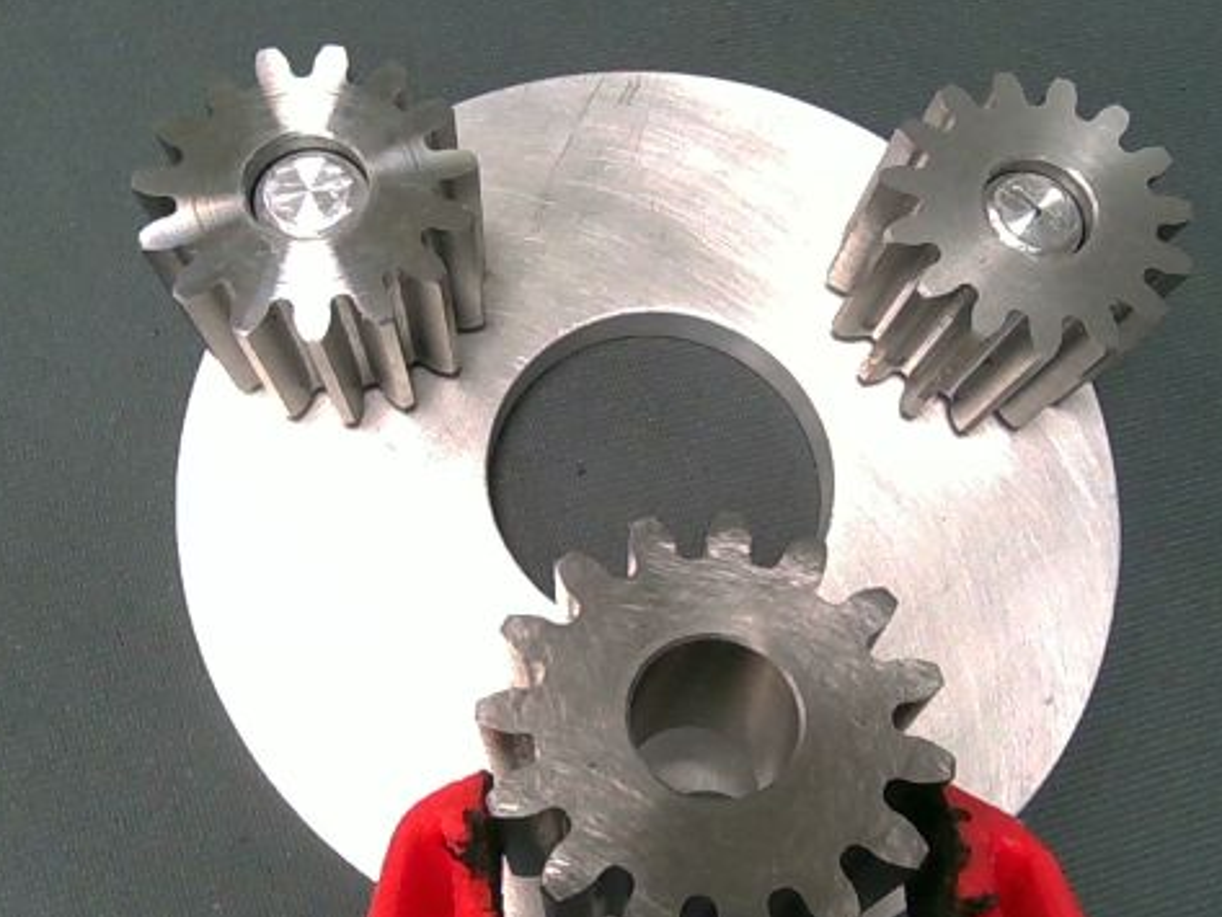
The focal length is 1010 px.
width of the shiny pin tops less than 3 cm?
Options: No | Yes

Yes

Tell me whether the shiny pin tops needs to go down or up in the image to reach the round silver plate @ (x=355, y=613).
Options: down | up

down

